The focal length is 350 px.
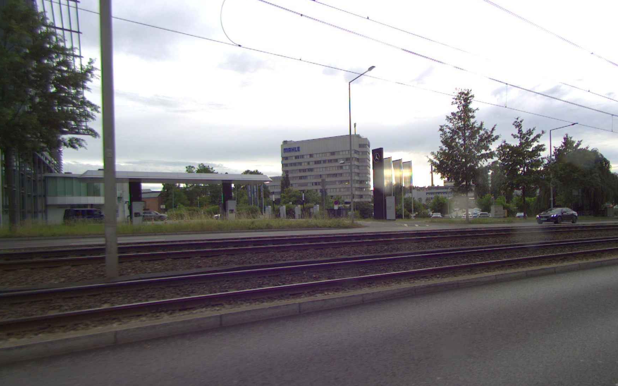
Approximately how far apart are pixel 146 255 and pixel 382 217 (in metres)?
32.8

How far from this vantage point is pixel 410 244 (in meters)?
11.3

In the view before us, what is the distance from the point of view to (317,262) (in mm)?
8184

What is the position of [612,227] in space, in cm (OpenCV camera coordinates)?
(1701, 189, 1881)

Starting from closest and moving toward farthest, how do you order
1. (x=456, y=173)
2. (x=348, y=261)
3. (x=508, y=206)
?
(x=348, y=261), (x=456, y=173), (x=508, y=206)

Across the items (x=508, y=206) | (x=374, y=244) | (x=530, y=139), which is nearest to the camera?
(x=374, y=244)

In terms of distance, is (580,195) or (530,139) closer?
(530,139)

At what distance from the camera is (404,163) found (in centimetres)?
4951

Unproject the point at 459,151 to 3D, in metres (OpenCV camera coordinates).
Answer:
(14.60, -3.85, 33.20)

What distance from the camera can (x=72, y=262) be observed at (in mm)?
7450

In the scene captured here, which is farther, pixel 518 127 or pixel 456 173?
pixel 518 127

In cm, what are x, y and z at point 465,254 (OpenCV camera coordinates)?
(483, 183, 1051)

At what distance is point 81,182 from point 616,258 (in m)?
54.3

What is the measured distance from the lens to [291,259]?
28.1 ft

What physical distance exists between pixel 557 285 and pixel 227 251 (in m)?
7.34

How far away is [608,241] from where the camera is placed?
14.5m

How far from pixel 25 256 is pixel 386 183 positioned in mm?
41361

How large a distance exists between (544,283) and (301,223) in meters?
19.1

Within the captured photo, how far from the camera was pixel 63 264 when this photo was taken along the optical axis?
7.22 meters

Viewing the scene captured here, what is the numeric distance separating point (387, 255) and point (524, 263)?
351cm

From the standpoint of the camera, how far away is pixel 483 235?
1403cm

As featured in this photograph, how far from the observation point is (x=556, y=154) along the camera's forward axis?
45113mm

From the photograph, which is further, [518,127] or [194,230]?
[518,127]
